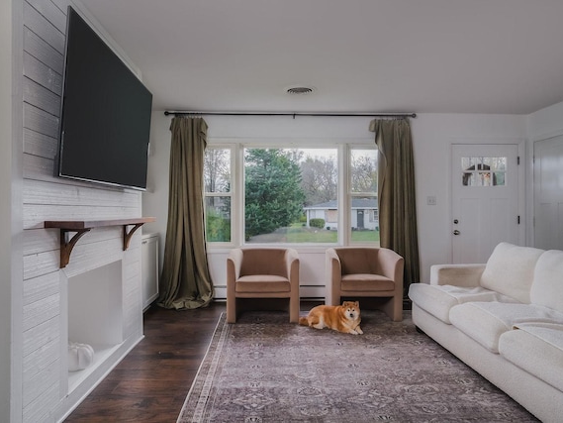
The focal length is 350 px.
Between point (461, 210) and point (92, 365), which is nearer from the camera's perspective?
point (92, 365)

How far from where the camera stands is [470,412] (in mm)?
1917

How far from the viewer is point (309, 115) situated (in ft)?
14.8

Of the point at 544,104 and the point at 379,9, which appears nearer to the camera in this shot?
the point at 379,9

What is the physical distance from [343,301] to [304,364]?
1262mm

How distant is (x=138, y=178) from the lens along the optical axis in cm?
282

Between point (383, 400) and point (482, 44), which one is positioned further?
point (482, 44)

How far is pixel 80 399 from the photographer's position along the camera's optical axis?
2.12m

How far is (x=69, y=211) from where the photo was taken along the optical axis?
205 centimetres

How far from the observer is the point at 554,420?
5.48 feet

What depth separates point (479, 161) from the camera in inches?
179

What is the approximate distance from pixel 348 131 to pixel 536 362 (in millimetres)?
3336

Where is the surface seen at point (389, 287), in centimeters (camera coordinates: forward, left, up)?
(352, -108, -76)

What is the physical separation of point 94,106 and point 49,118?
0.24 metres

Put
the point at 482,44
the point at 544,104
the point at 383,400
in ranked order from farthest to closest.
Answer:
the point at 544,104 > the point at 482,44 > the point at 383,400

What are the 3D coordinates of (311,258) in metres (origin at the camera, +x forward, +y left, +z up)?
(4.51, -0.38, -0.59)

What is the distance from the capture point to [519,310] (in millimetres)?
2288

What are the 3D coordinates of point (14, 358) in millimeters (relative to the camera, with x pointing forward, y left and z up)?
(1590, 1173, -644)

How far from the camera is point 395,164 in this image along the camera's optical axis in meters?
4.40

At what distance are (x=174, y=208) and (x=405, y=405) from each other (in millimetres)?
3258

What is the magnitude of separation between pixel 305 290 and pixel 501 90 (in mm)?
3133

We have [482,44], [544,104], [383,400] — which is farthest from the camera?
[544,104]

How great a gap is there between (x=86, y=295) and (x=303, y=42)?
2.50 metres
